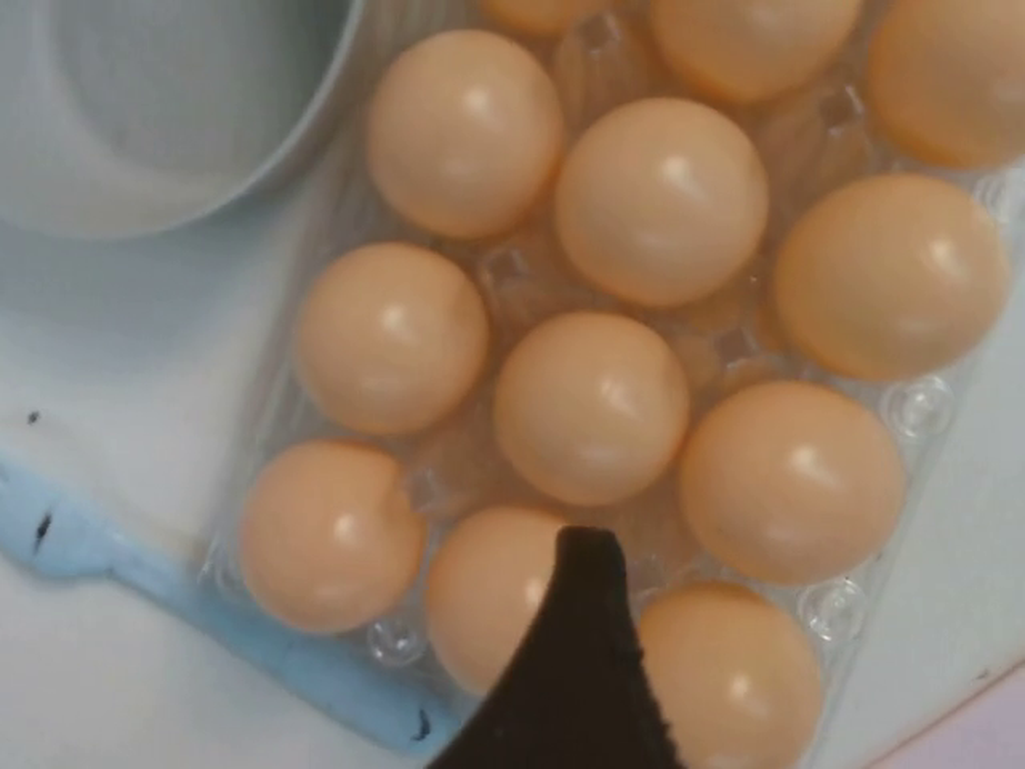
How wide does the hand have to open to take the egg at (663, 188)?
about 4.5 centimeters
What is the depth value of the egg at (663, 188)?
about 20.2 centimeters
